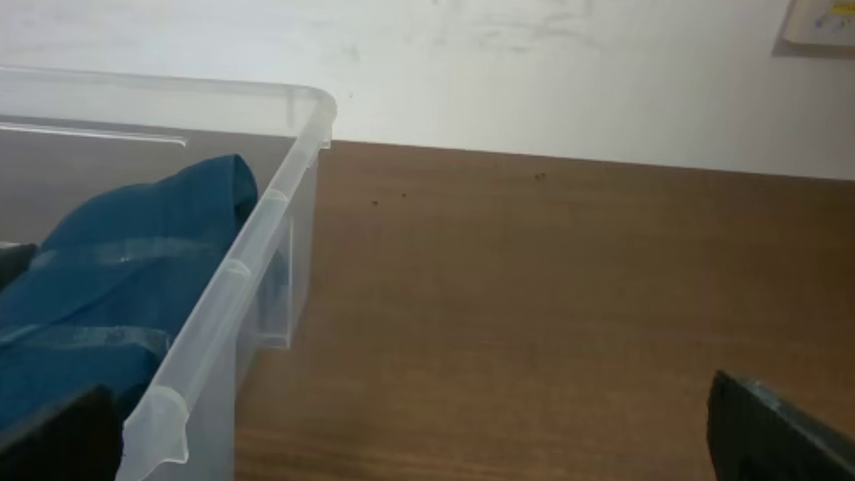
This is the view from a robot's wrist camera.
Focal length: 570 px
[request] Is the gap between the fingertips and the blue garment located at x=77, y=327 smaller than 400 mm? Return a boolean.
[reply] true
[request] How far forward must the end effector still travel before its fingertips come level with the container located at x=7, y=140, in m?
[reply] 0.287
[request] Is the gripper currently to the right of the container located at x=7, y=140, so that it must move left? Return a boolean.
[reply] true
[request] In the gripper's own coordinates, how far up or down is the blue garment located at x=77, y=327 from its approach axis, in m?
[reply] down 0.083
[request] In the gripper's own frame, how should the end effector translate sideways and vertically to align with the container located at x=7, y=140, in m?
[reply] left 0.258, down 0.046
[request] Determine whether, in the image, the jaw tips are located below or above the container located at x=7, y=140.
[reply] below
